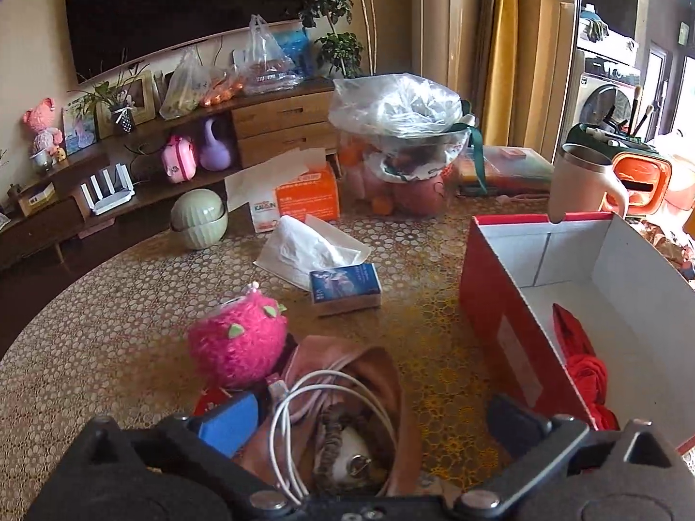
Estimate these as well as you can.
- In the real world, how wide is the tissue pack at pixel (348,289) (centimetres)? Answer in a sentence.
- The tissue pack at pixel (348,289) has a width of 5.1 centimetres.
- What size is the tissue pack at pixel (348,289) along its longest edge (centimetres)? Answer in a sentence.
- In the real world, the longest dimension of the tissue pack at pixel (348,289) is about 7.4 centimetres.
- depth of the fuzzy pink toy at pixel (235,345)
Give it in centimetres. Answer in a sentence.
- Measured from the camera, the fuzzy pink toy at pixel (235,345) is 27.7 centimetres away.
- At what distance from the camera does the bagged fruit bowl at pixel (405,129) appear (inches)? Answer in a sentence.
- The bagged fruit bowl at pixel (405,129) appears at a camera distance of 15.8 inches.
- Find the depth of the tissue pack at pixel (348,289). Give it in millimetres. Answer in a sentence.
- The range from the camera to the tissue pack at pixel (348,289) is 386 millimetres.
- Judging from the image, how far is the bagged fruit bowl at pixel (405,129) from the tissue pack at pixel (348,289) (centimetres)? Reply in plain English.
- Straight-line distance, the bagged fruit bowl at pixel (405,129) to the tissue pack at pixel (348,289): 21.0 centimetres.
